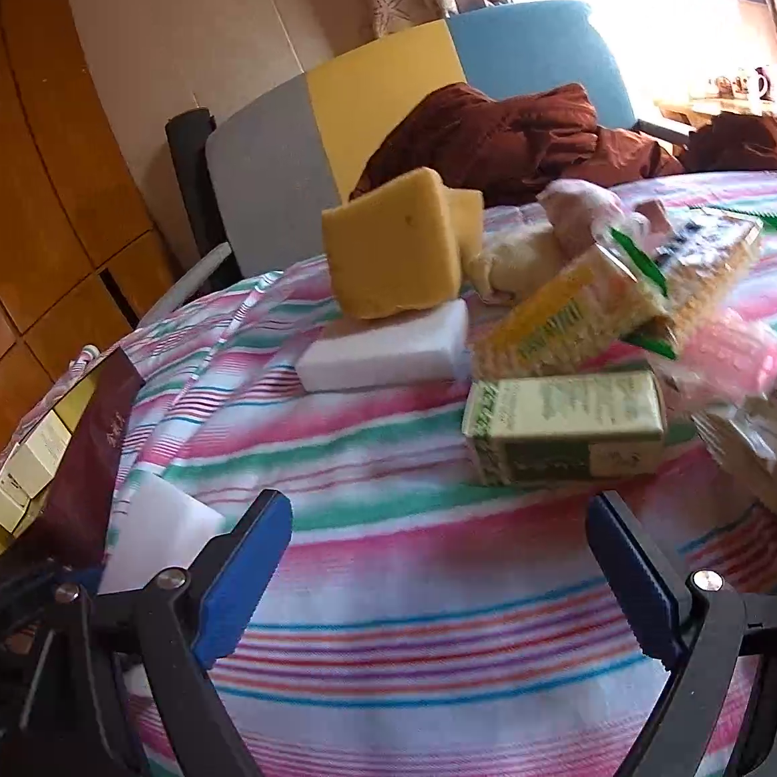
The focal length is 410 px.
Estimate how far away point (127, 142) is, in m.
1.035
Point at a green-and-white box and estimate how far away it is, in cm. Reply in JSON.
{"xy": [597, 426], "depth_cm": 13.0}
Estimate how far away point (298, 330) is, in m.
0.326
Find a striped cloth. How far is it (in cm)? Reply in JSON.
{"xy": [437, 625], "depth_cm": 12.1}
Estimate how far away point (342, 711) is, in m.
0.100
